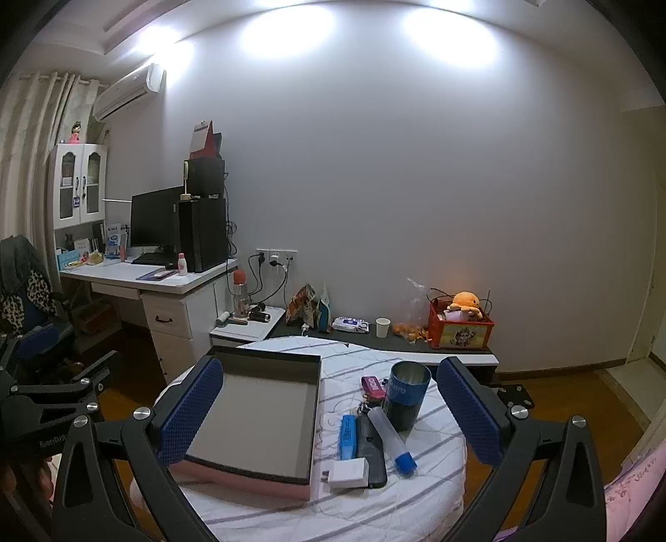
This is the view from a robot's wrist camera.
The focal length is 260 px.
Question: If I'm looking through this camera, how far away is the empty shallow box @ (258,412)?
Answer: approx. 39.7 centimetres

Question: Is the low cabinet @ (374,337) out past 90 centimetres from the camera? Yes or no?
Answer: yes

Question: What depth does the camera see the blue cap @ (406,464) at?
Answer: approx. 28.5 centimetres

